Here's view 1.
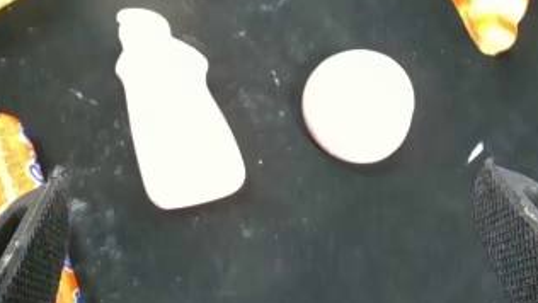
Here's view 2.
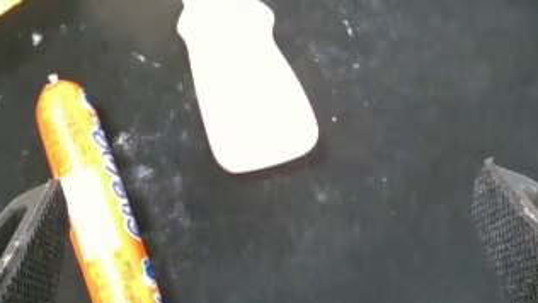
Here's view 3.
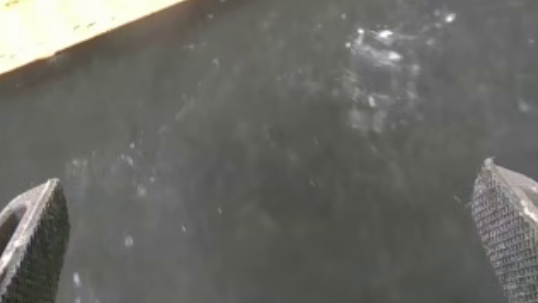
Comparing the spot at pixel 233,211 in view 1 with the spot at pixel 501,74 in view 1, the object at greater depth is the spot at pixel 501,74 in view 1.
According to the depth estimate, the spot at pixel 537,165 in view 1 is 404 millimetres from the camera.
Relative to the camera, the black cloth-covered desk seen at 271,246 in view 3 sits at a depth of 350 millimetres.
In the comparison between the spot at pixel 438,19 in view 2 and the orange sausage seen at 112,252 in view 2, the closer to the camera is the orange sausage seen at 112,252 in view 2.
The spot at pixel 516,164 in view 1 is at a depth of 399 millimetres.
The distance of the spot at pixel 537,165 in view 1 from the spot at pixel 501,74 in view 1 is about 75 millimetres.
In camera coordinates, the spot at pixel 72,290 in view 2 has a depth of 247 millimetres.
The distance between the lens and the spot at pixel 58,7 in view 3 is 400 millimetres.
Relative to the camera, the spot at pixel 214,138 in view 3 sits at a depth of 387 millimetres.
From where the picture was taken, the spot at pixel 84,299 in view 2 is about 247 millimetres away.
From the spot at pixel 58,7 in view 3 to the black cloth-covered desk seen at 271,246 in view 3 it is 231 millimetres.
